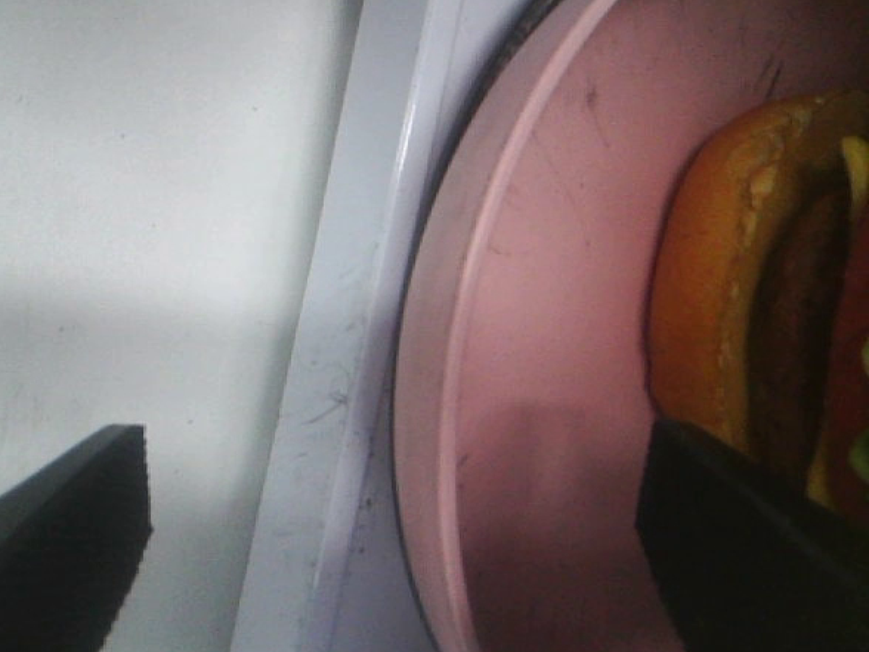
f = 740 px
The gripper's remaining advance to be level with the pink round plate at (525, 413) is 1.7 in.
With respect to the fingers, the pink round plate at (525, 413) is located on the right.
